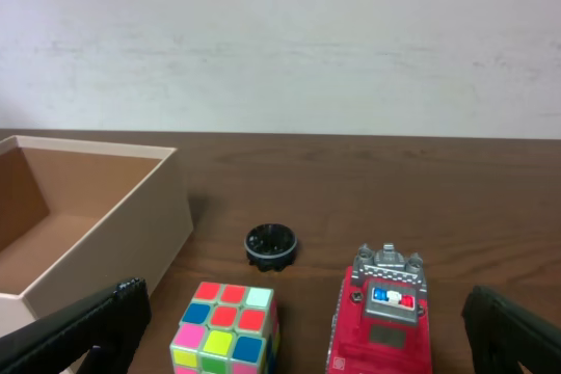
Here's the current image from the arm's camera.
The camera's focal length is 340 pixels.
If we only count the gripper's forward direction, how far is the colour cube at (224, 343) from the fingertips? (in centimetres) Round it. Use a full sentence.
Looking down the gripper's axis, the fingertips are behind the colour cube at (224, 343) by 7cm.
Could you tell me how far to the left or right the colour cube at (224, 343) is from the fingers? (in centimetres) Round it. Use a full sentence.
Lining my fingers up with the colour cube at (224, 343) takes a sideways move of 5cm to the left.
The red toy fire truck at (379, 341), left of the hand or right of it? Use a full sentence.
To grasp the red toy fire truck at (379, 341), the jaws have to slide right.
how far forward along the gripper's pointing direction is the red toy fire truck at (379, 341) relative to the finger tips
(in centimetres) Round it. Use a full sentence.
Along the gripper's pointing direction, the red toy fire truck at (379, 341) lies ahead of the fingertips by 8cm.
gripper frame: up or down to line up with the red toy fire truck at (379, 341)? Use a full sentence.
In the end effector's frame, pointing straight at the red toy fire truck at (379, 341) requires the gripper to move down.
